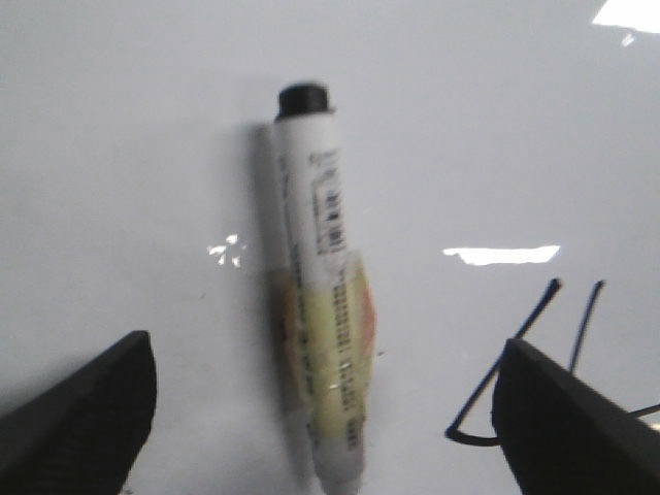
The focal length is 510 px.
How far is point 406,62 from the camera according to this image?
17.0 cm

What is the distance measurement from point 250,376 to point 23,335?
2.59 inches

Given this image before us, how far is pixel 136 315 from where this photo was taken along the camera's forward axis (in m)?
0.15

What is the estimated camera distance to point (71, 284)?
5.58 inches

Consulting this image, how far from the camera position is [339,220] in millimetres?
143

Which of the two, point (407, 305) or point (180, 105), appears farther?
point (407, 305)

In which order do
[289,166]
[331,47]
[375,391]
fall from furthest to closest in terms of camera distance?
[375,391] > [331,47] > [289,166]

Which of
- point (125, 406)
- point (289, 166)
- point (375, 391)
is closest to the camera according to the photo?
point (125, 406)

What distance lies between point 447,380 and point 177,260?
11.2 cm

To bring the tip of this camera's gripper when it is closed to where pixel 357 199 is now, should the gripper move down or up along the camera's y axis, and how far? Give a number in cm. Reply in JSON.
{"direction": "up", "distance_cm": 4.2}

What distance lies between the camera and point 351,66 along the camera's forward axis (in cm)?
16.3

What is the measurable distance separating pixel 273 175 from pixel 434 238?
6.5 cm

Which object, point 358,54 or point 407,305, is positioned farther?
point 407,305

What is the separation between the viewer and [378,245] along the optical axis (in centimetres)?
17.7

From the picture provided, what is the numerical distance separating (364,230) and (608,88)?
0.12 metres

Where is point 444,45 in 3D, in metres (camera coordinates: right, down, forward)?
(0.039, -0.062, 0.174)

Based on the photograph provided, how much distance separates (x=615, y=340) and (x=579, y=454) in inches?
6.65

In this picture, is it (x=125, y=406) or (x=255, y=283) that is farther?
(x=255, y=283)

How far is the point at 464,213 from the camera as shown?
0.619 feet

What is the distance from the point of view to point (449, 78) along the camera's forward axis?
177mm

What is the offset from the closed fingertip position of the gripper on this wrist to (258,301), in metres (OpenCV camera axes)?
(-0.023, -0.009, 0.046)

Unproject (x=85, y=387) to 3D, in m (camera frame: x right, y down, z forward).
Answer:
(-0.040, 0.026, 0.084)

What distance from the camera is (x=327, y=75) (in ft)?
0.53

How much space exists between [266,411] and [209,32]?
0.392ft

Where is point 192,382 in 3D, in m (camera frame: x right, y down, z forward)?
(-0.043, 0.048, 0.159)

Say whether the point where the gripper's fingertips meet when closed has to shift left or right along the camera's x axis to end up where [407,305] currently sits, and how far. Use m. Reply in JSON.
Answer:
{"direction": "right", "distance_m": 0.028}

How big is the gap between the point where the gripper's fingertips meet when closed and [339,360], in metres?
0.03
